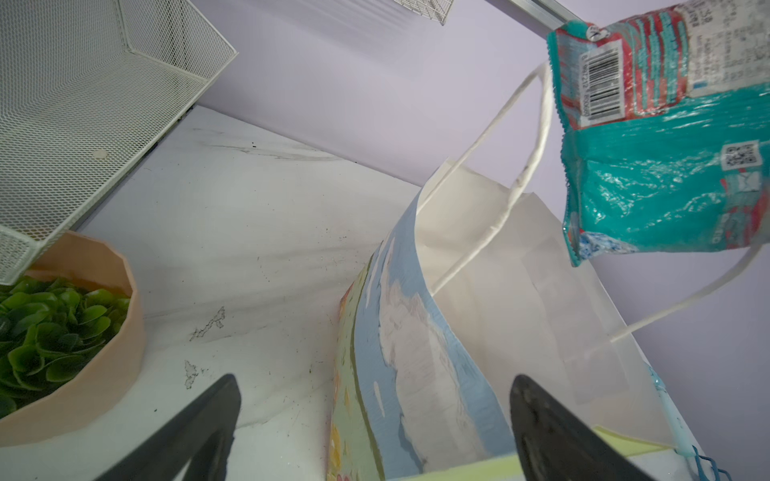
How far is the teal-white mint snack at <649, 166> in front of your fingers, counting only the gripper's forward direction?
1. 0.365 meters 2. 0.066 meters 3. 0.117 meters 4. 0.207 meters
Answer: 2
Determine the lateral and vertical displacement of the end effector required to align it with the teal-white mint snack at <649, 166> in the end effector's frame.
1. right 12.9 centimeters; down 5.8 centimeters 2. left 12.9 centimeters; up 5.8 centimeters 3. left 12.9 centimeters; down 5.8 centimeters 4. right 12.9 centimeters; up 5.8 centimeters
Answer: 4
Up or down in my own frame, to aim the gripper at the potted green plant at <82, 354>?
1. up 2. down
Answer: 2
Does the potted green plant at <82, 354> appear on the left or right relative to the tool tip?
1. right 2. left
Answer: 2
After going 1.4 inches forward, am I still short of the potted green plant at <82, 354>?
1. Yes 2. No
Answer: 1
